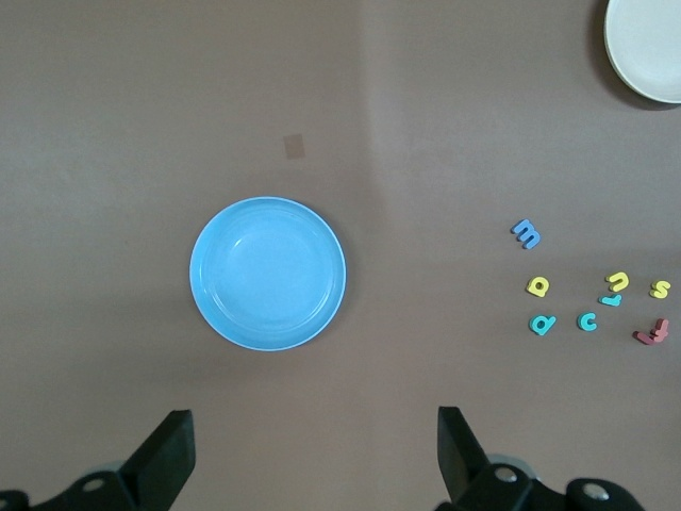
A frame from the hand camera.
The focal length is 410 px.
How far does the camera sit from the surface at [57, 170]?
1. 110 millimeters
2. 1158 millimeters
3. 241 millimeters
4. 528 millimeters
4.
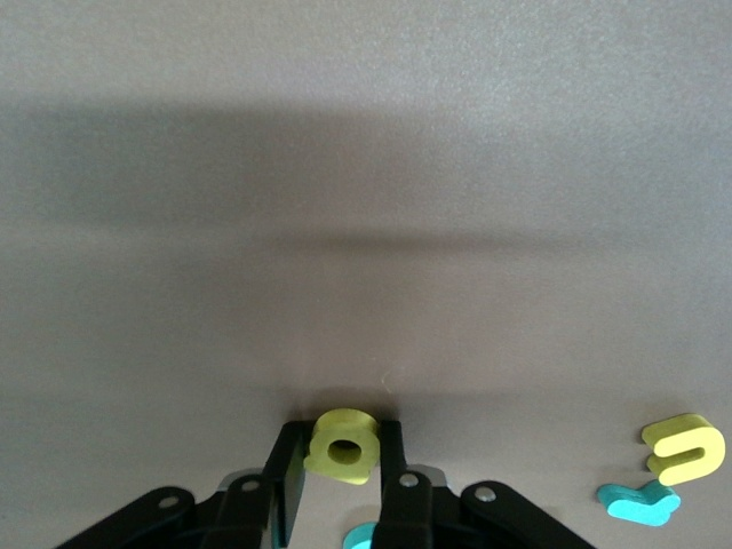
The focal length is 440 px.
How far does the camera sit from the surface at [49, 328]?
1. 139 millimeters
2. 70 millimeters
1.
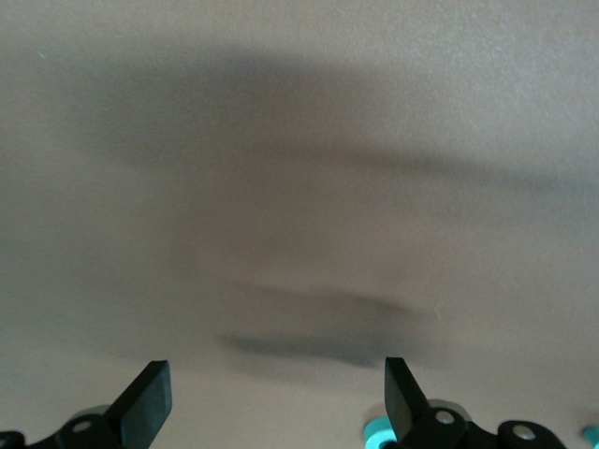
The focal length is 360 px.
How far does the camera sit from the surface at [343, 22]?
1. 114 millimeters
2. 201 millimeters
1.
